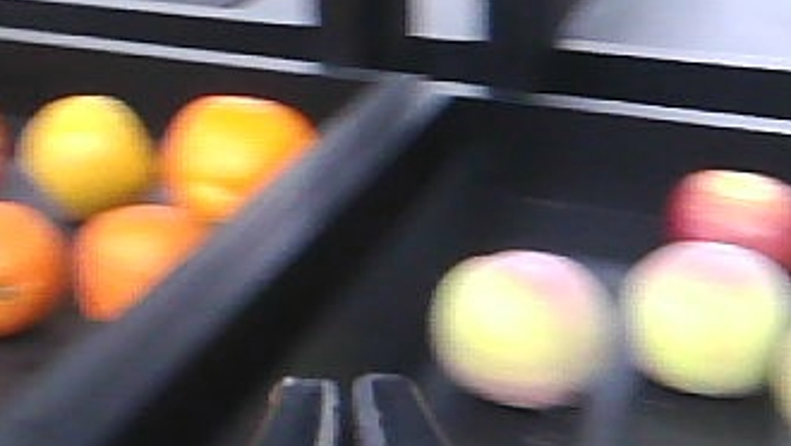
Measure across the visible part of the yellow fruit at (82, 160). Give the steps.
True size: about 7.8 cm
Edge pixels: (47, 196), (132, 111)
Apparent size = sqrt((132 - 47)^2 + (196 - 111)^2) = 120 px
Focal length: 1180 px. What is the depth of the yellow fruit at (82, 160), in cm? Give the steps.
Depth = focal length * true size / apparent size = 1180 * 7.8 / 120 = 76.7 cm
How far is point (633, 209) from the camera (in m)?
0.797
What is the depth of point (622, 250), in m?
0.752
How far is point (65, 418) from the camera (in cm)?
48.1
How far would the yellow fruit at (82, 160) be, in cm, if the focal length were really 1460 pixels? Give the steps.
Depth = focal length * true size / apparent size = 1460 * 7.8 / 120 = 94.9 cm
